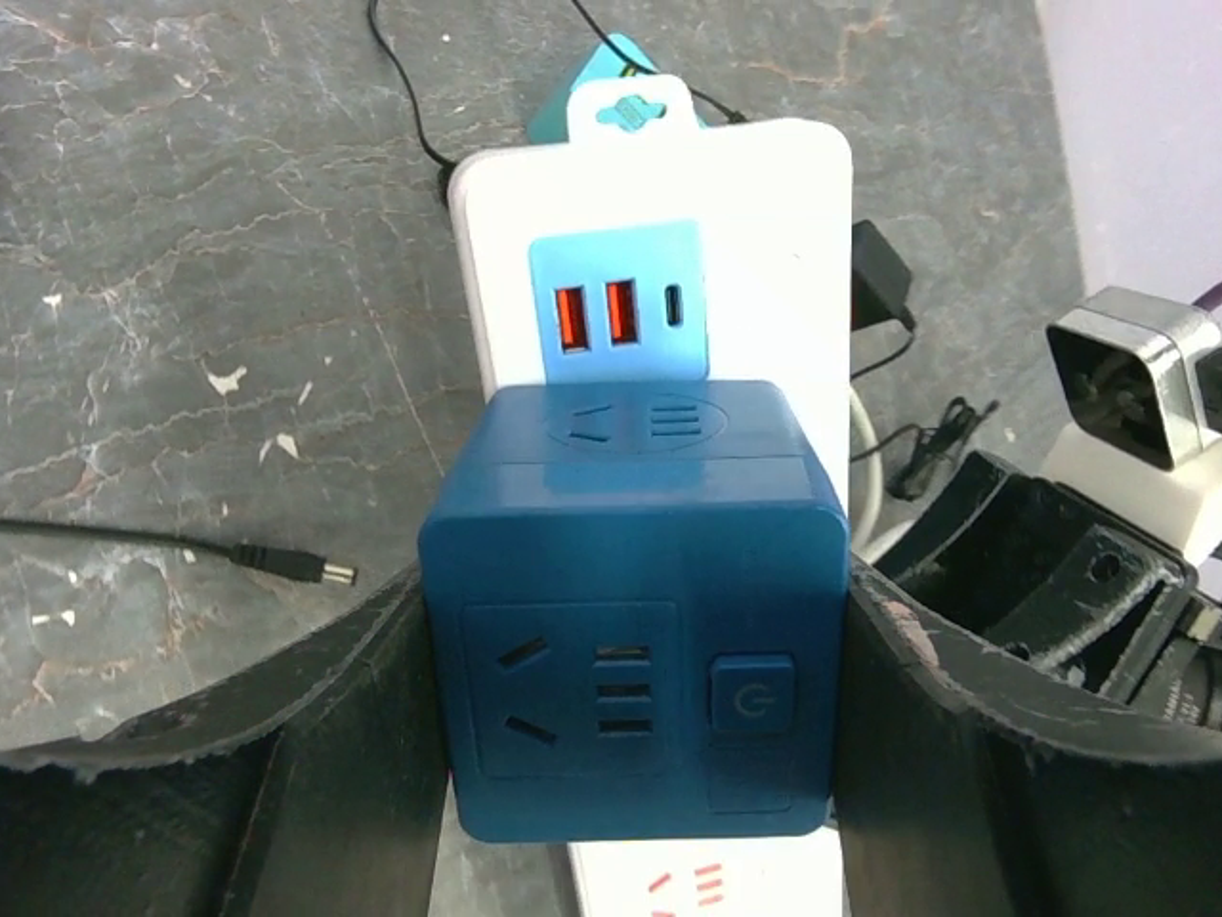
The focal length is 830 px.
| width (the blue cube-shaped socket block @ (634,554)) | 2.3 inches |
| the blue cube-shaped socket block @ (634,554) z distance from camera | 4.4 inches |
